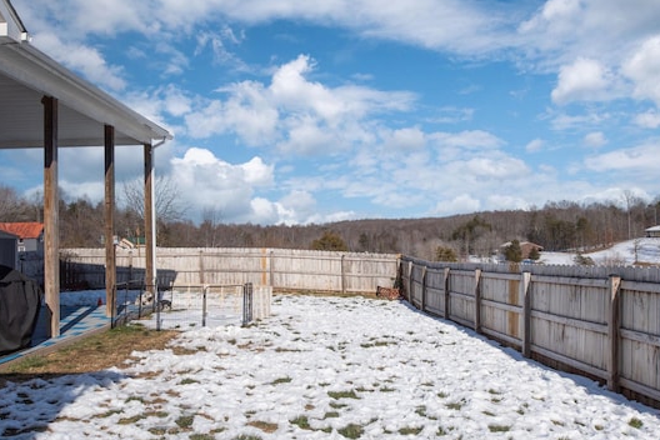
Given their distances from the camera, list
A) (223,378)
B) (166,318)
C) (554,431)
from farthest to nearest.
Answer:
(166,318)
(223,378)
(554,431)

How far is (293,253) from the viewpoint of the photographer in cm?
2052

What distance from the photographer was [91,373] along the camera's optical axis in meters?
7.05

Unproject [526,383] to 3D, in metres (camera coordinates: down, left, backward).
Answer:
(1.93, -2.33, -6.59)

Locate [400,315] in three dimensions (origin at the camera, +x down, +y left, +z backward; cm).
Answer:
(238, -176, -1388)

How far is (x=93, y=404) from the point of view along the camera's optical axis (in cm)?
566

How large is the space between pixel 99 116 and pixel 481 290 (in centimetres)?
797

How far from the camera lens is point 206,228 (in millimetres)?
48531

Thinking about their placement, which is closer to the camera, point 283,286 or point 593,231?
point 283,286

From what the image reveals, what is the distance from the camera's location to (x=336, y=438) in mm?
4776

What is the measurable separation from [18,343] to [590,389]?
740 centimetres

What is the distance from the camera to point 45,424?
16.2ft

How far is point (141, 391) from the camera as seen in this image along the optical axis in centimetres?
630

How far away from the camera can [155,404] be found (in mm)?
5822

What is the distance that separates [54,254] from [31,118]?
12.0 feet

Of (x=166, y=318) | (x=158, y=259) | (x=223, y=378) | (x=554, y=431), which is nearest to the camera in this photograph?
(x=554, y=431)

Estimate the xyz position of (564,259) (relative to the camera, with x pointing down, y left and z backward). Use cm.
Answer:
(458, -2731, -6457)

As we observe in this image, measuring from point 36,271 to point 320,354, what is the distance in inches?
559

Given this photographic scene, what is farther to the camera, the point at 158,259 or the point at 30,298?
the point at 158,259

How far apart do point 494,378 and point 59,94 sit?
304 inches

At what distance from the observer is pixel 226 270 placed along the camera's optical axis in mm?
20375

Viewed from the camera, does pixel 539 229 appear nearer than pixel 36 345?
No

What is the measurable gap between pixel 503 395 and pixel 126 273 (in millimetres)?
16084
